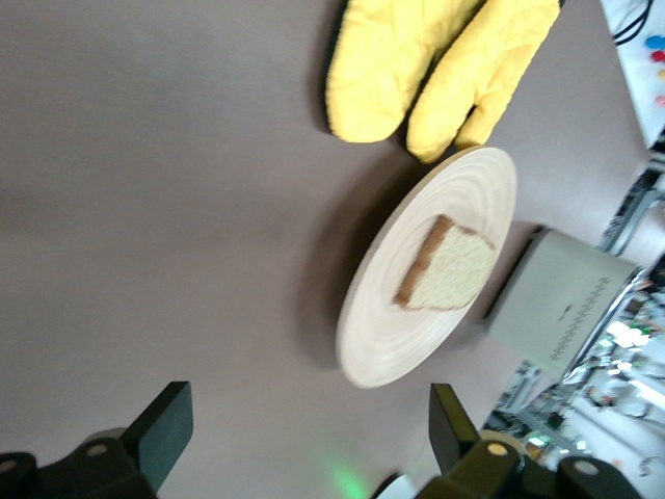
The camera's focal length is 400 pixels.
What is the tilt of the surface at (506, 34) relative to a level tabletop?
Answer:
13 deg
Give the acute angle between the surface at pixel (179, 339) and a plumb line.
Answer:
90 deg
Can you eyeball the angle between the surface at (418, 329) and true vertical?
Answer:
77 deg
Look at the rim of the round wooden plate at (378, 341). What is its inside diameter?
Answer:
279mm
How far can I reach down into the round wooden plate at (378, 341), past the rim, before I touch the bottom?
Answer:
32mm
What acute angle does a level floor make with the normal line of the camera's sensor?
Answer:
37 deg
